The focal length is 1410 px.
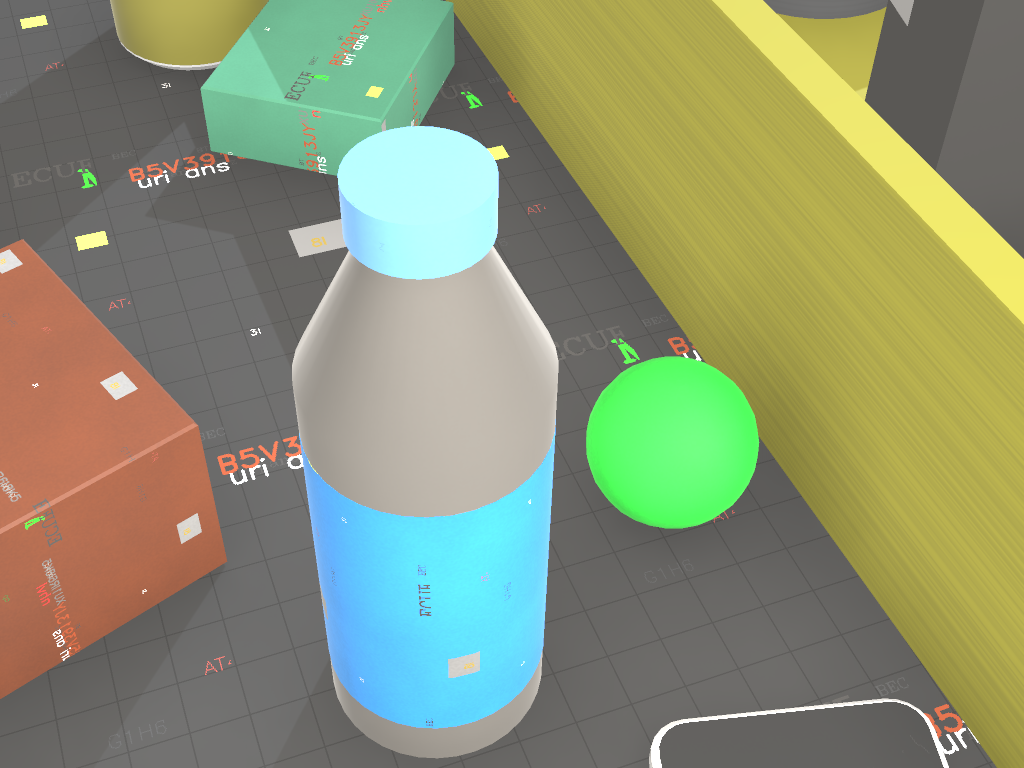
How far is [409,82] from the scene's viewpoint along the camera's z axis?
1.732 feet

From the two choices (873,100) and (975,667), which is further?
(873,100)

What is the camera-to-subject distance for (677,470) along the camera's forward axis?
0.383 m

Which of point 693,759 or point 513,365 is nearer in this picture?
point 513,365

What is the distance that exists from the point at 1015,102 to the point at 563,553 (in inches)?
7.96

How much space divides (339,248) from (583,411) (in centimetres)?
11.5

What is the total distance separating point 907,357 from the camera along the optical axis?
0.351m

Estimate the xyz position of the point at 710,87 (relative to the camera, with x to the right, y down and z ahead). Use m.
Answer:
(0.058, -0.086, 0.410)

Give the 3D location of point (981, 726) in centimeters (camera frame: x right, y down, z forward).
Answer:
(12.2, 8.9, 36.6)

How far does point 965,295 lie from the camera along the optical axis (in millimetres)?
322

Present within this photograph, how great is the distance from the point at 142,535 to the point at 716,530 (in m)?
0.164

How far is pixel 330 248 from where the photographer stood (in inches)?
19.76

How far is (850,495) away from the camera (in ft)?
1.304

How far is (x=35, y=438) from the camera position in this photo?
35.8 centimetres

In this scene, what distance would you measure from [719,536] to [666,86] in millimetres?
139

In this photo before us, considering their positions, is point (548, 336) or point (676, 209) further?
point (676, 209)

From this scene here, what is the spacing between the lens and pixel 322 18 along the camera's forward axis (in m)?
0.551
